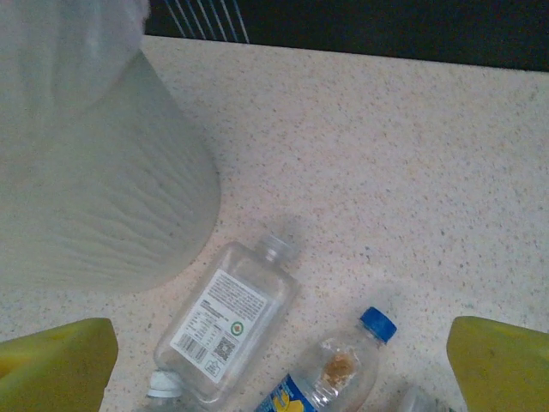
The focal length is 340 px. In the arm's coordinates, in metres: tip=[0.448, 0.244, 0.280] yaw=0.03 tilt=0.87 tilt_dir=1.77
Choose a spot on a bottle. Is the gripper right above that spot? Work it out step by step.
Bottle: at (332, 378)
Going straight down, the gripper lands at: (328, 344)
Gap right in the picture ≈ 0.003 m
Gap up in the picture ≈ -0.027 m
Picture right, in the arm's axes = (cos(yaw), sin(yaw)) = (cos(0.03), sin(0.03)) = (1.000, 0.030)
Picture up, in the arm's axes = (-sin(yaw), cos(yaw)) = (-0.030, 1.000)
Move = gap right × picture right + gap up × picture up = 0.003 × (1.000, 0.030) + (-0.027) × (-0.030, 1.000) = (0.004, -0.027) m
Target = tip + move = (0.448, 0.244) + (0.004, -0.027) = (0.452, 0.217) m
Length of the move = √(0.004² + (-0.027)²) = 0.027 m
Lined up (within 0.02 m)? 0.027 ≥ 0.02, so no
